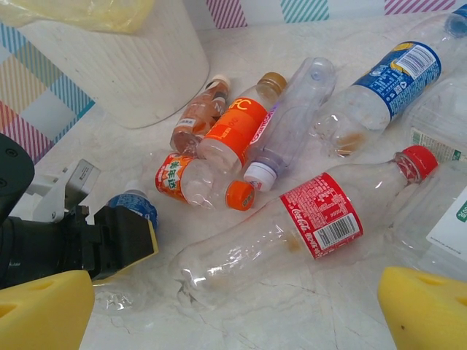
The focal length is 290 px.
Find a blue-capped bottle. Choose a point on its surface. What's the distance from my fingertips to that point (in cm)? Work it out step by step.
Where the fingertips would meet: at (234, 284), depth ≈ 9.3 cm
Blue-capped bottle: at (355, 116), depth ≈ 28.0 cm
Forward = object depth - fingertip depth = 28.0 - 9.3 = 18.7 cm
Right of the fingertips ≈ 12.2 cm
Down from the fingertips ≈ -9.4 cm
Straight-line distance = √(forward² + right² + down²) = √(18.7² + 12.2² + (-9.4)²) = 24.2 cm
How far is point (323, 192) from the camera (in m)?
0.230
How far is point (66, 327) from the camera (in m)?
0.080
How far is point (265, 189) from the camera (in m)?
0.307
